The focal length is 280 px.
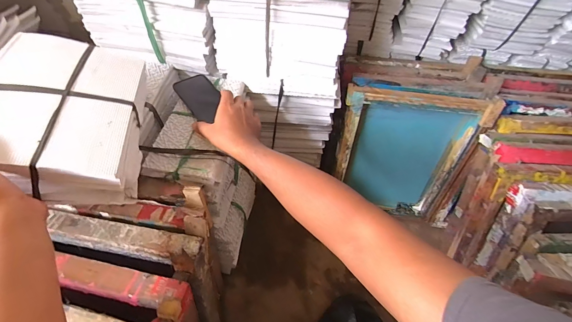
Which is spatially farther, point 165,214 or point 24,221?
point 165,214

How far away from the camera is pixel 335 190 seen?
1.244 ft

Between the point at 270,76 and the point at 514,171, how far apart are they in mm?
585

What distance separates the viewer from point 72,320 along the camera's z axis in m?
0.360

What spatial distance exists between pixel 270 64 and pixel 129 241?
0.457m

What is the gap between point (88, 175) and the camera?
37.6cm

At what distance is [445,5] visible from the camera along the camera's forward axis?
25.94 inches

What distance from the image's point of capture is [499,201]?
2.069 ft

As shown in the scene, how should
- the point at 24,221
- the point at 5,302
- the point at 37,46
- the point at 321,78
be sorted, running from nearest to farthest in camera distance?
the point at 5,302 < the point at 24,221 < the point at 37,46 < the point at 321,78

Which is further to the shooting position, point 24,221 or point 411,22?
point 411,22

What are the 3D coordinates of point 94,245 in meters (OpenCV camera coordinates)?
(-0.306, 0.135, 0.444)

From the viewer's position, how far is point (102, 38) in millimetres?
650

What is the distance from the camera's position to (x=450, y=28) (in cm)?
68.8

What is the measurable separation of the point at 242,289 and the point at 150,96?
22.44 inches

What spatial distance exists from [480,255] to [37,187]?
895mm

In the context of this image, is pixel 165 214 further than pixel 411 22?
No

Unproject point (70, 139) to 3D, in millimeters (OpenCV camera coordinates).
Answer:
(-299, -30, 386)

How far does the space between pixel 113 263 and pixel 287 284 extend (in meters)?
0.520

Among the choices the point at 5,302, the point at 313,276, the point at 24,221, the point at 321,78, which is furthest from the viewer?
the point at 313,276

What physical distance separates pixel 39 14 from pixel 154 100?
78.1cm

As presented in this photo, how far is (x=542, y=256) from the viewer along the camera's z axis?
539 mm

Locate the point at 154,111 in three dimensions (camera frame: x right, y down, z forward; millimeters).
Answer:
(-286, -106, 601)

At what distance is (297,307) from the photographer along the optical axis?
78.8 centimetres
